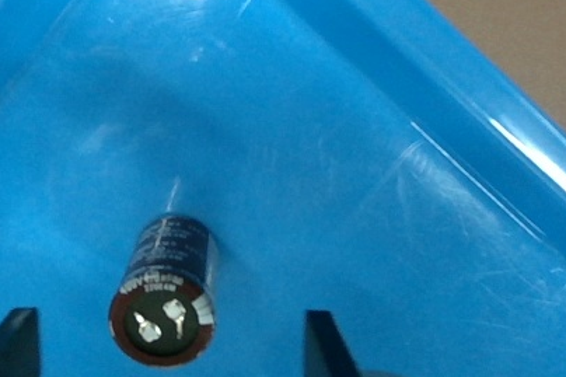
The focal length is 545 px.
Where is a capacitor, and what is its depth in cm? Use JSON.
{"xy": [169, 285], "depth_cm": 15.1}
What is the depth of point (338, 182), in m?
0.19
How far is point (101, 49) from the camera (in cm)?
18.4
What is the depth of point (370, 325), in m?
0.20
